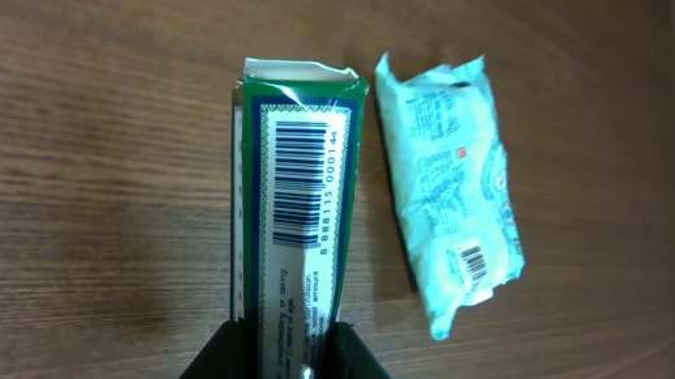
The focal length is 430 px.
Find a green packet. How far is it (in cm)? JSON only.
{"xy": [297, 97], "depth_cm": 7.4}
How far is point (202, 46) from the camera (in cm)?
15.6
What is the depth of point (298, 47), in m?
0.183
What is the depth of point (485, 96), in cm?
20.6
